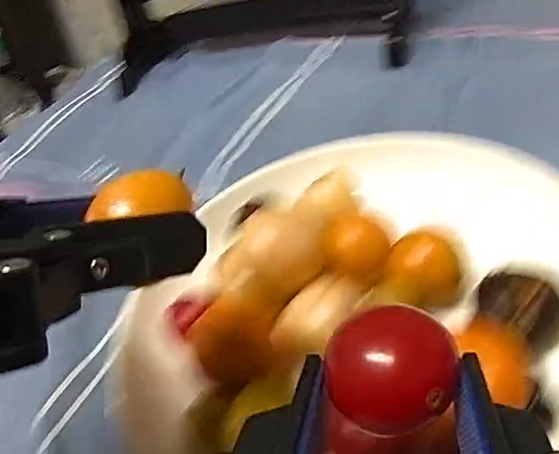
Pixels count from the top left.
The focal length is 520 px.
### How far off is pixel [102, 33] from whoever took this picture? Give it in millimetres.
Approximately 1257 mm

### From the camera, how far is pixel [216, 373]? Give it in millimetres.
Approximately 225 mm

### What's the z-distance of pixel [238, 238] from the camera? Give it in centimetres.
Approximately 25.2 cm

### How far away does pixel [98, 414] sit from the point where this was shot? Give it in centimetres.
Approximately 26.5 cm

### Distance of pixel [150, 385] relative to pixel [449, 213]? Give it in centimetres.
Approximately 18.9 cm

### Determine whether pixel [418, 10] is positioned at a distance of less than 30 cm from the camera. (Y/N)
N

